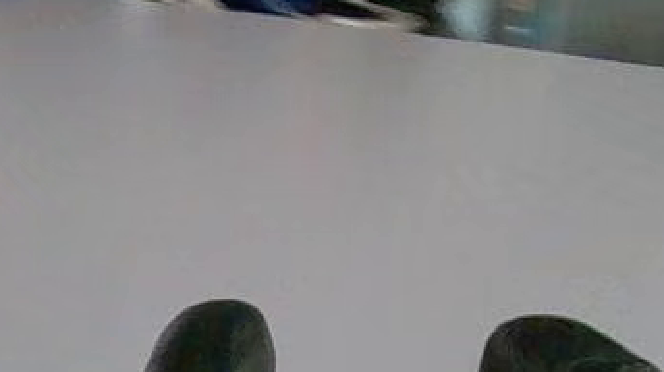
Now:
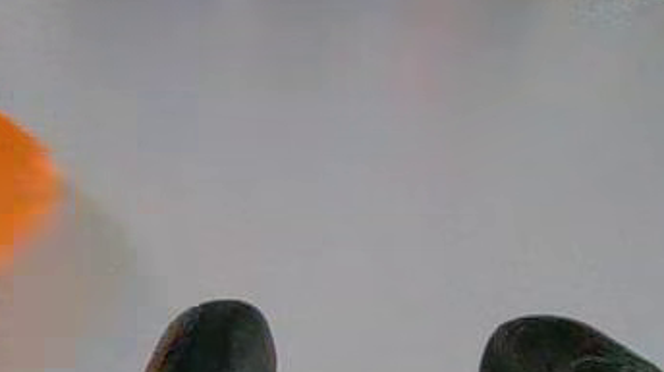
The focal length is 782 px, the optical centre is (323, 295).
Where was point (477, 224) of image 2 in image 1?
[171, 164]
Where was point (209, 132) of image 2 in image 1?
[7, 110]
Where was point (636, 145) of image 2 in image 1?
[345, 129]
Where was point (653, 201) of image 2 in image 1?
[321, 158]
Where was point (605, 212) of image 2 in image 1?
[276, 162]
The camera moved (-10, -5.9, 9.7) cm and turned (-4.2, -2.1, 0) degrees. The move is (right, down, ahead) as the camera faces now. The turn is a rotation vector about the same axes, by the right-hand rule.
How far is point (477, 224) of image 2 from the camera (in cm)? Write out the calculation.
Same point in image 1: (171, 164)
Lens distortion: small
With the camera's turn undone = (171, 164) rotated by (4.2, 2.1, 0) degrees = (198, 105)
Shift in x = 198 - 477 = -279 px
Pixels from centre = 198 - 323 = -125 px
Depth = (focal length * move right - pixels from centre * move ahead) / shift = (782 * (-10) - (-125) * 9.7) / (-279) = (-7820 - (-1212.5)) / (-279) = -6607.5 / (-279) = 23.7 cm
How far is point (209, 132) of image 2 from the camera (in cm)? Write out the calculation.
Same point in image 1: (7, 110)
Lens distortion: small
With the camera's turn undone = (7, 110) rotated by (4.2, 2.1, 0) degrees = (34, 51)
Shift in x = 34 - 209 = -175 px
Pixels from centre = 34 - 323 = -289 px
Depth = (focal length * move right - pixels from centre * move ahead) / shift = (782 * (-10) - (-289) * 9.7) / (-175) = (-7820 - (-2803.3)) / (-175) = -5016.7 / (-175) = 28.7 cm
